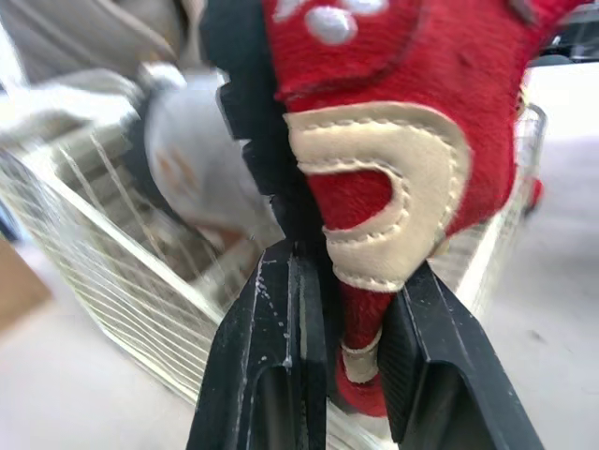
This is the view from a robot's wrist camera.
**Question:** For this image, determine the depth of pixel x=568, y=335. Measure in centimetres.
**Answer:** 22.5 centimetres

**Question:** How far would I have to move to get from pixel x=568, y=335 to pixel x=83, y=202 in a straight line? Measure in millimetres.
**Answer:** 268 millimetres

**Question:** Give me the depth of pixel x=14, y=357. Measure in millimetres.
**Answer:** 302 millimetres

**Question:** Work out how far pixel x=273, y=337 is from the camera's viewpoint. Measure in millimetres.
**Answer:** 59 millimetres

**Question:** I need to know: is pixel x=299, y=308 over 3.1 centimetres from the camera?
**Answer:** yes

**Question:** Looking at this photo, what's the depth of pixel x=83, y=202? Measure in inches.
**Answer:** 5.4 inches

